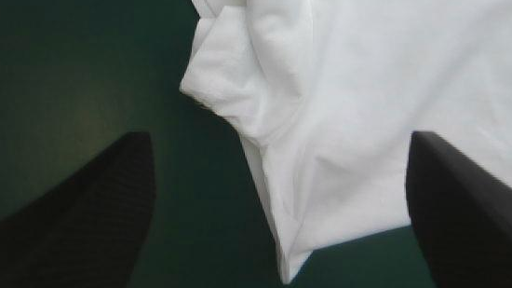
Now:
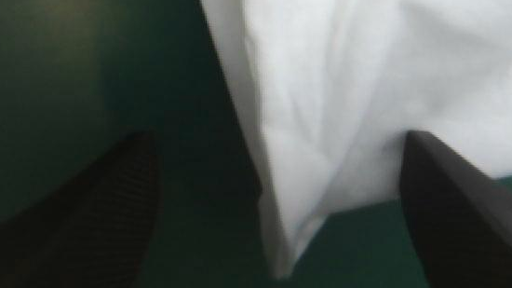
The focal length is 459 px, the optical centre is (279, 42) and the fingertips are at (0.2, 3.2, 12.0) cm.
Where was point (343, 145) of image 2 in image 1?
[301, 215]
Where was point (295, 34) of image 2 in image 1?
[281, 174]
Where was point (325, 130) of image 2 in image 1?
[294, 210]
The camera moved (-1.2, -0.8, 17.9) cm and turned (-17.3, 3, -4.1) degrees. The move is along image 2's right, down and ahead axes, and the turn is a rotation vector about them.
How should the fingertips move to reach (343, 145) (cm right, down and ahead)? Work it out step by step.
Same point in image 1: (301, 215)
Lens distortion: small
Without the rotation = (301, 215) rotated by (17.3, -3, 4.1) degrees = (269, 69)
Parallax in y = 69 - 145 = -76 px
Pixels from centre = 69 - 42 = 27 px
Depth = (focal length · move down - pixels from centre · move ahead) / parallax = (459 · (-0.8) - 27 · 17.9) / (-76) = (-367.2 - 483.3) / (-76) = -850.5 / (-76) = 11.2 cm
Right of the camera = (x - centre x) · depth / focal length = (343 - 279) · 11.2 / 459 = 1.6 cm
Down from the camera = (y - centre y) · depth / focal length = (145 - 42) · 11.2 / 459 = 2.5 cm
From the fingertips = (right, down, depth) - fingertips = (1.6, 2.5, 11.2) - (0.2, 3.2, 12.0) = (1.4, -0.7, -0.8) cm
Is that point where the fingertips would close? yes
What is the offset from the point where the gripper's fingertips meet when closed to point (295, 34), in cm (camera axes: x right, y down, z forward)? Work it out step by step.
Same point in image 1: (281, 174)
Lens distortion: too large to triangulate
Depth ≈ 10.3 cm
Right of the camera = (x - centre x) · depth / focal length = (295 - 279) · 10.3 / 459 = 0.4 cm
Down from the camera = (y - centre y) · depth / focal length = (34 - 42) · 10.3 / 459 = -0.2 cm
From the fingertips = (right, down, depth) - fingertips = (0.4, -0.2, 10.3) - (0.2, 3.2, 12.0) = (0.2, -3.4, -1.7) cm
Is that point where the fingertips would close? no
